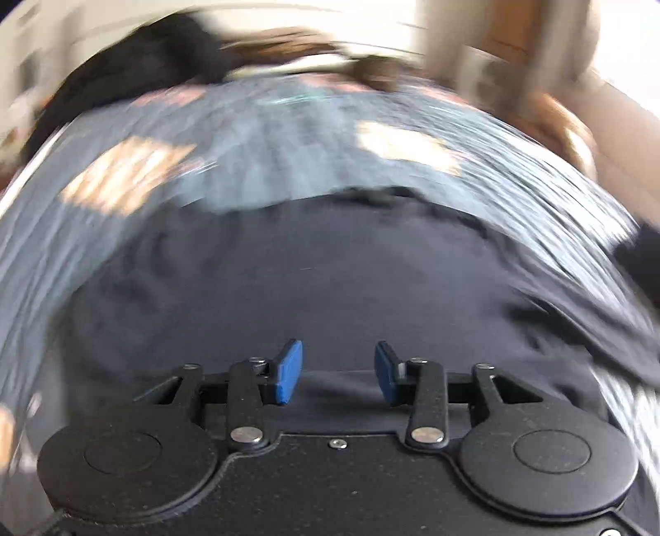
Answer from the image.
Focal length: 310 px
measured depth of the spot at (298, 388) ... 203 millimetres
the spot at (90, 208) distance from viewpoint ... 314 millimetres
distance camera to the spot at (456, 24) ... 1292 millimetres
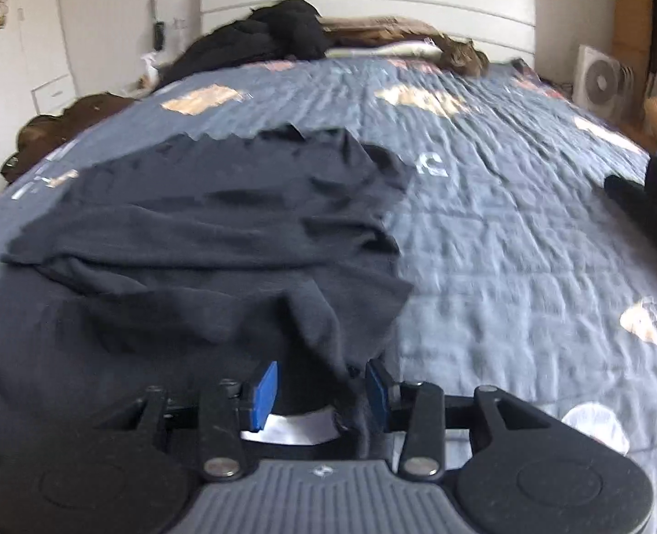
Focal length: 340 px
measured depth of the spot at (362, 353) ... 184 millimetres
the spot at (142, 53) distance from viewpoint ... 1528 millimetres
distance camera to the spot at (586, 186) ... 378 millimetres
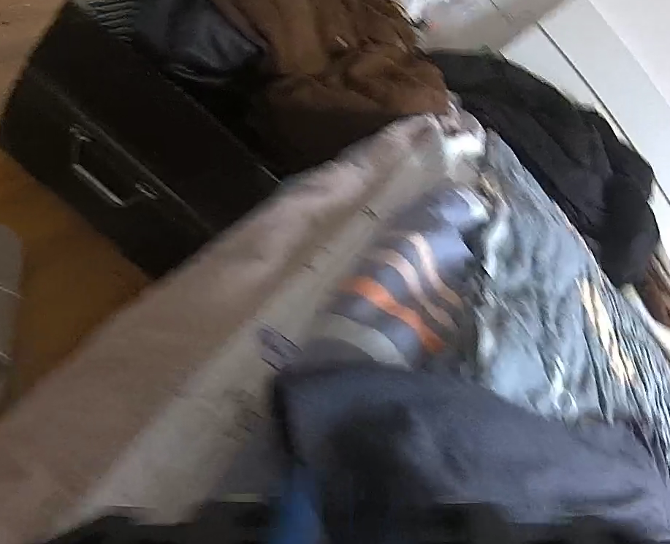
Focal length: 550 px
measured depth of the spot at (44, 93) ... 680 millimetres
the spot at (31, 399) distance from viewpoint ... 164 millimetres
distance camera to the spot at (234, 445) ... 185 millimetres
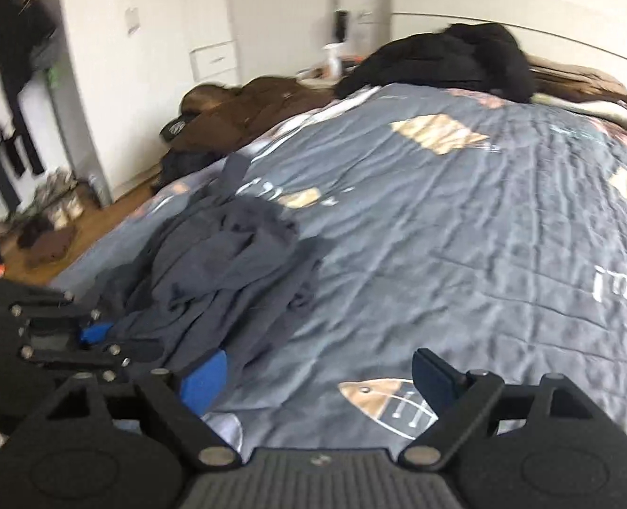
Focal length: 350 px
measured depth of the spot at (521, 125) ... 791 millimetres
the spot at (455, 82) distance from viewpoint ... 1106 millimetres
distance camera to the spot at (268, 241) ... 355 millimetres
